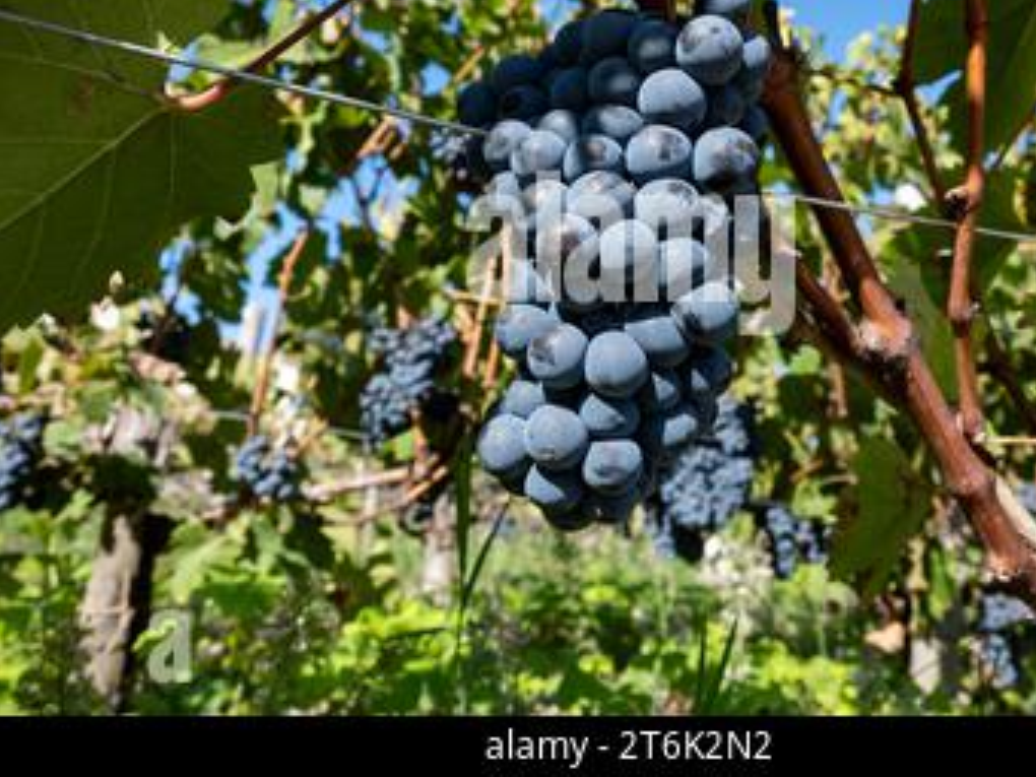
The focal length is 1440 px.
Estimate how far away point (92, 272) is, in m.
0.481
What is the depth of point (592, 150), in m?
0.435
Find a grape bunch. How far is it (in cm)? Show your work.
Pixel: (620, 242)
Opposite edges: (577, 528), (650, 16)
Size in the image = √((650 - 577)² + (528 - 16)²) = 517 px
Actual size ≈ 15.5 cm
Distance from the camera = focal length × actual size / size in the image = 1440 × 15.5 / 517 = 43.2 cm
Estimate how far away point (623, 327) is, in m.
0.431
